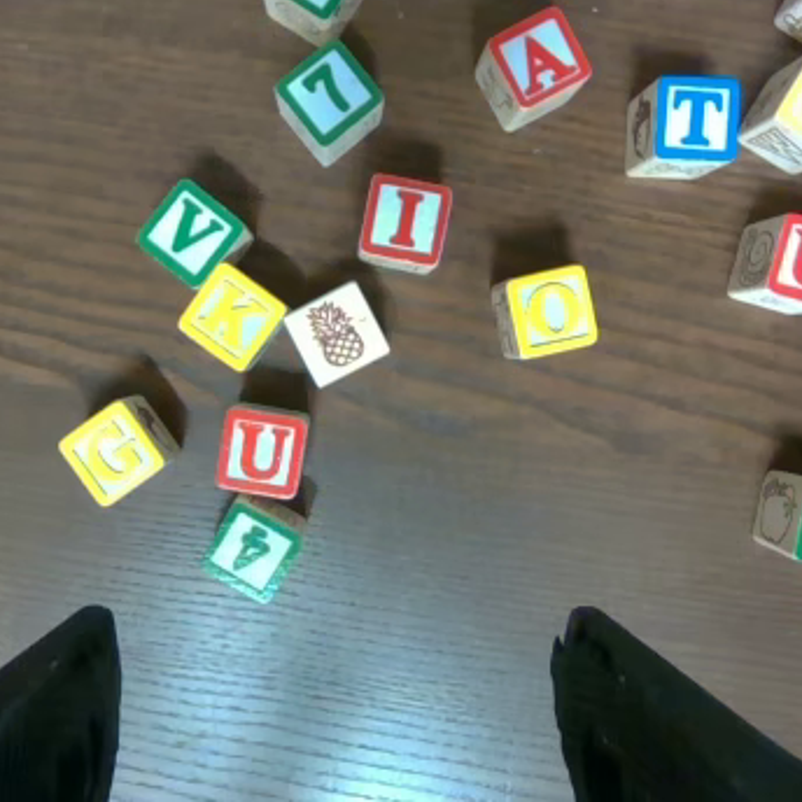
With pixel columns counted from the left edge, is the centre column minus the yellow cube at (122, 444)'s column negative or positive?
Positive.
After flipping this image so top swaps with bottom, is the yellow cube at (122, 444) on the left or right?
Left.
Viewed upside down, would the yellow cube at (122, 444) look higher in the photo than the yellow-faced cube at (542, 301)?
Yes.
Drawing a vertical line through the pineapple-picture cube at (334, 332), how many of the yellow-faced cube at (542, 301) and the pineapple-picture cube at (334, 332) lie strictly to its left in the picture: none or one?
None.
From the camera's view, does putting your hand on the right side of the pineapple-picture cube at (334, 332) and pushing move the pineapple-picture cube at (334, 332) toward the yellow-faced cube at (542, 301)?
No.
